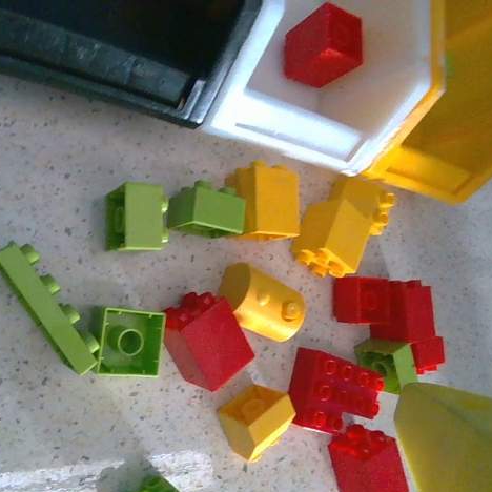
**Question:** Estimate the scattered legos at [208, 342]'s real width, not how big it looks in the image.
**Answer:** My estimate is 0.04 metres.

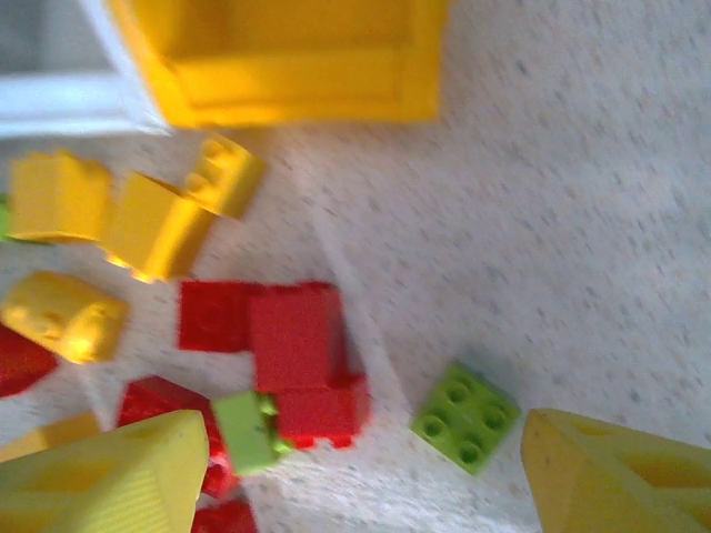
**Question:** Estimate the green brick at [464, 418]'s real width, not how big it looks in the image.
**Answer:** My estimate is 0.03 metres.

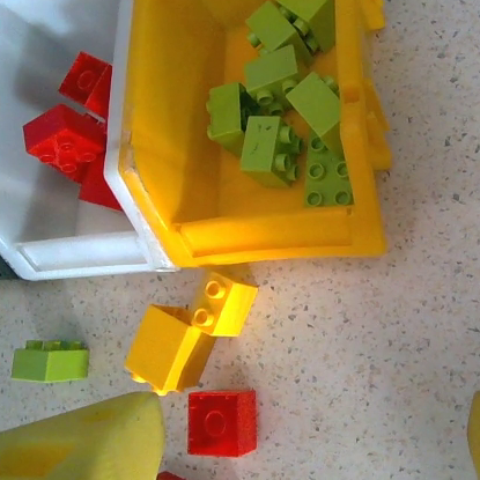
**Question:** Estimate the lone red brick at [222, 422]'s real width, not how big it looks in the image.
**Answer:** My estimate is 0.04 metres.

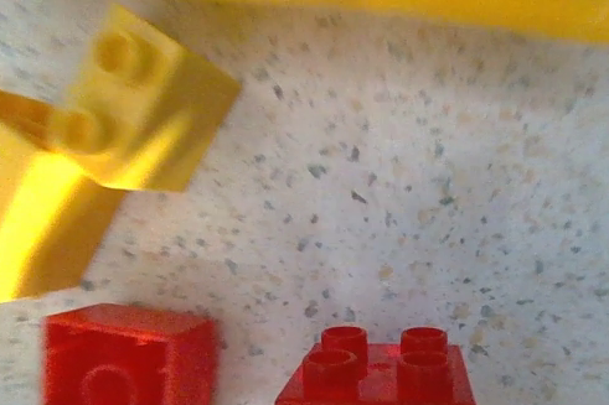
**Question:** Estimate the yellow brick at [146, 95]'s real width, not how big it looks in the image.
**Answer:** My estimate is 0.03 metres.

